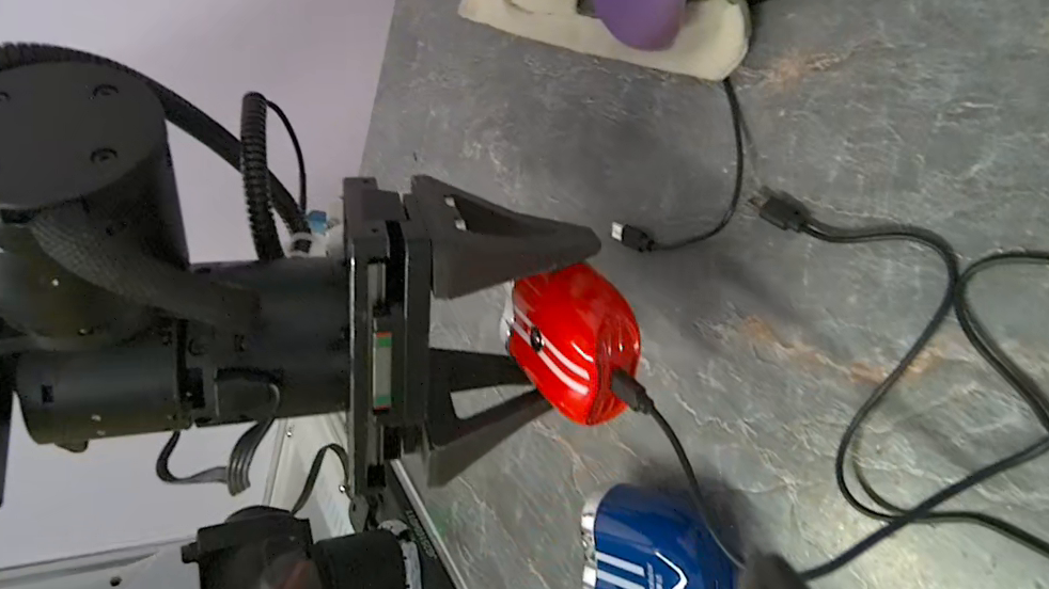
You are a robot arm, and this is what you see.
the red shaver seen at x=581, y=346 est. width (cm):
4.5
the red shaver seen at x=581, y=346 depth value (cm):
25.9
